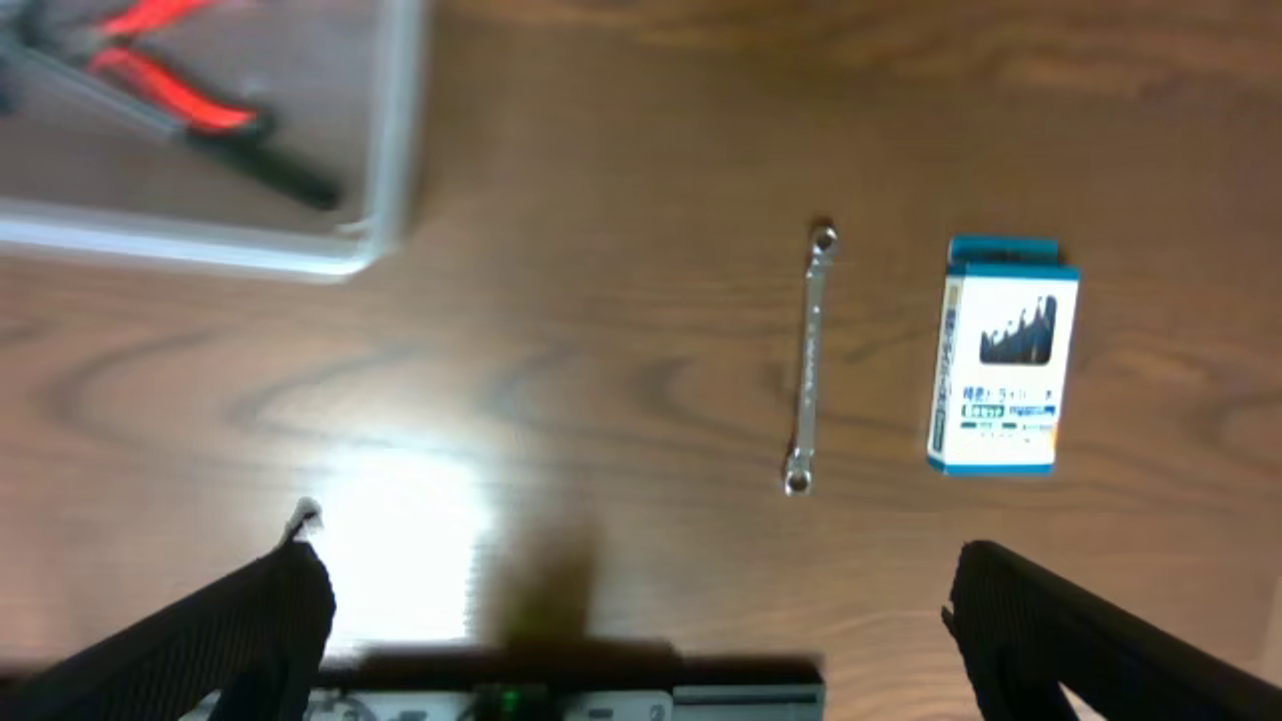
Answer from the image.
> For the log: distance between the box near column 1008, row 287 and the dark tool handle near column 269, row 167 (centimetres)?
Around 43.0 cm, point to point.
> 15 cm of clearance, enough for the box near column 1008, row 287? Yes or no?
yes
> What's the range from the camera to the dark tool handle near column 269, row 167 (centimetres)?
The dark tool handle near column 269, row 167 sits about 34.8 cm away.
> how long the box near column 1008, row 287 in real life
(in centimetres)
Around 14.9 cm long.
